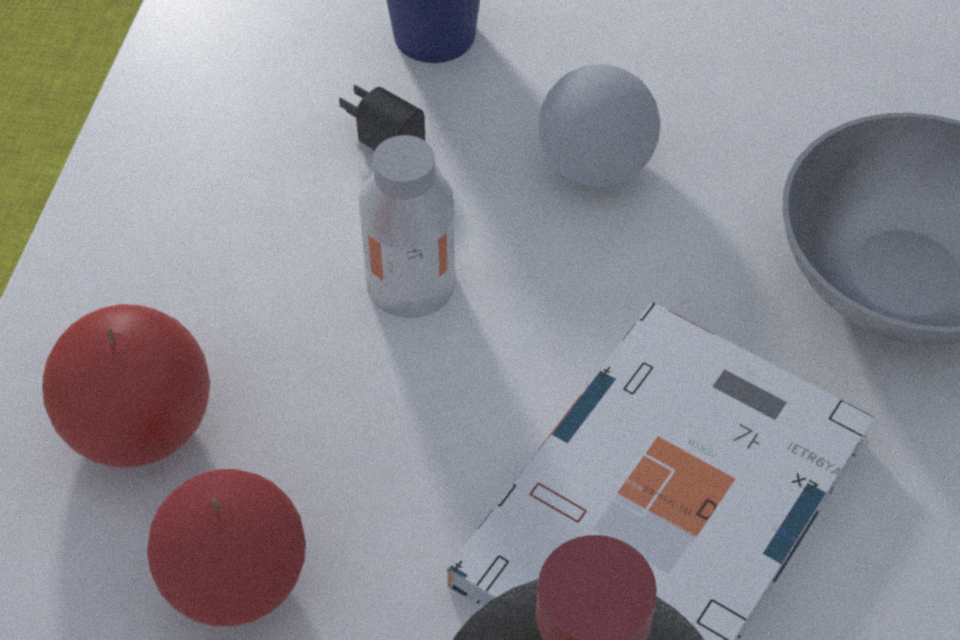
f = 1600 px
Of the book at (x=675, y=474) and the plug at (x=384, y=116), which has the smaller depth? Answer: The book
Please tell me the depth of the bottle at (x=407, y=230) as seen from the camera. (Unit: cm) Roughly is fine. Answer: 78 cm
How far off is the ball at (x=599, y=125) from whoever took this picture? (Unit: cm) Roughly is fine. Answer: 84 cm
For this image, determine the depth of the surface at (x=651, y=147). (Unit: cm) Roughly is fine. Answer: 86 cm
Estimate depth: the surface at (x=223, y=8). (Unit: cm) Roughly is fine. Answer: 98 cm
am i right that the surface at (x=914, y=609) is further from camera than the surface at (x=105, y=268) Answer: No
